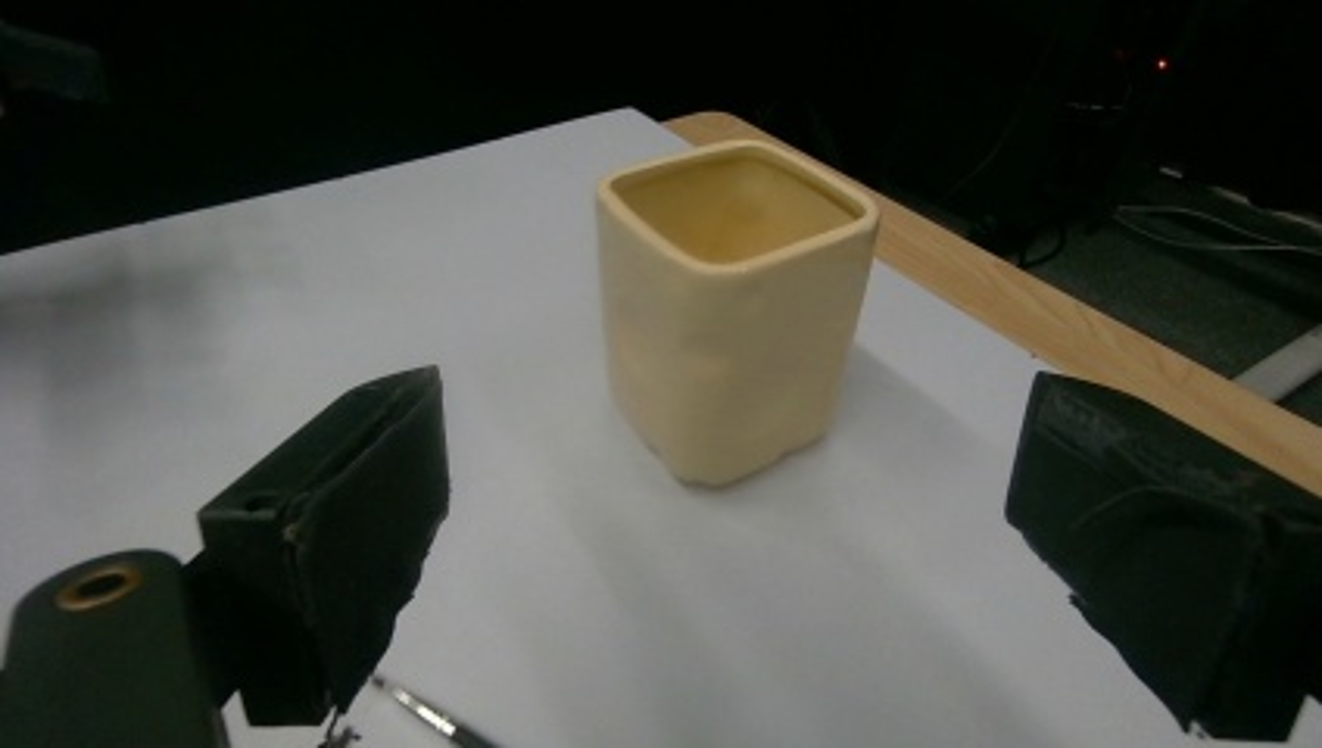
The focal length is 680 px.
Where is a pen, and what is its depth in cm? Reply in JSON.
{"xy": [419, 705], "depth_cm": 21.8}
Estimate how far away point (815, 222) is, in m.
0.268
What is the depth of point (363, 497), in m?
0.070
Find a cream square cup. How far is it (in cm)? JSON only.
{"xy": [737, 229], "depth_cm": 29.7}
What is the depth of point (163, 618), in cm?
5.5
